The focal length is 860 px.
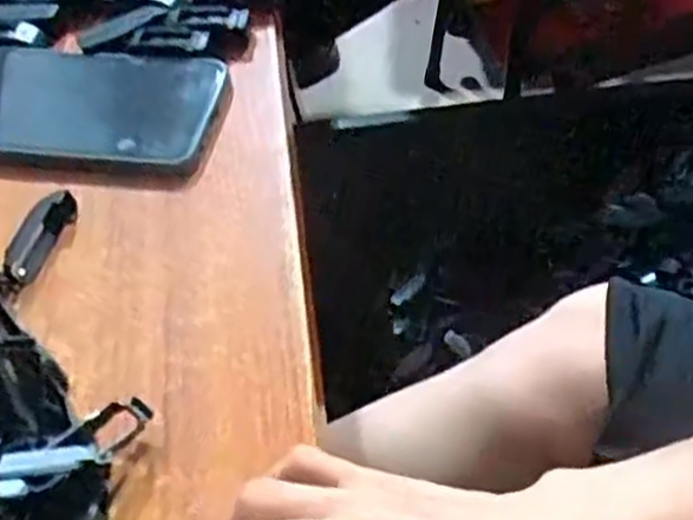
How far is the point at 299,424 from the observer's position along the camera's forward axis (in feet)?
1.173

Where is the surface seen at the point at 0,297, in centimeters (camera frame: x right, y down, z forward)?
(-16.4, 1.8, 41.6)

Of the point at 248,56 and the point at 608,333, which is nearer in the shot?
the point at 608,333

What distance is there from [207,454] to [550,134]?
60.9cm

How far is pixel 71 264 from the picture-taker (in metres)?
0.425

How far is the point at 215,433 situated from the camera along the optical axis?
363 mm

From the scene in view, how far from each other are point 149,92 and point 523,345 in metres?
0.246

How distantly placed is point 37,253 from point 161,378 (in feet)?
0.327

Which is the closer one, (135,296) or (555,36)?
(135,296)

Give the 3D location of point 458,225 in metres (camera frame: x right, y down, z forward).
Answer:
(0.115, -0.036, 0.868)

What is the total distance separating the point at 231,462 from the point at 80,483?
0.058 m

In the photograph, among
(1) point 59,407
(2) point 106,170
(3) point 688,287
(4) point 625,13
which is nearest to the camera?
(1) point 59,407

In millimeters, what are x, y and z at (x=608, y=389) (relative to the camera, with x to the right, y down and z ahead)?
(128, 63, 413)

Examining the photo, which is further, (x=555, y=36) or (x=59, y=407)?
(x=555, y=36)

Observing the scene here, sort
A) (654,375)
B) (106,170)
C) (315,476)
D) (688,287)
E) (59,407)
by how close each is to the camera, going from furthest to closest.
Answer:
1. (688,287)
2. (106,170)
3. (654,375)
4. (59,407)
5. (315,476)

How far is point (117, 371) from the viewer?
0.388 m

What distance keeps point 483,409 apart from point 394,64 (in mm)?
856

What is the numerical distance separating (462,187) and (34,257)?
523 mm

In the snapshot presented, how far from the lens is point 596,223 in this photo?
838 millimetres

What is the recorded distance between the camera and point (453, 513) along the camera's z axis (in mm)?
303

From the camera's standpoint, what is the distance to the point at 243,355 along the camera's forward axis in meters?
0.383

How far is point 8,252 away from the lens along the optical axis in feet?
1.390

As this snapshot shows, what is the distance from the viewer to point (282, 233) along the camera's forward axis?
1.361ft
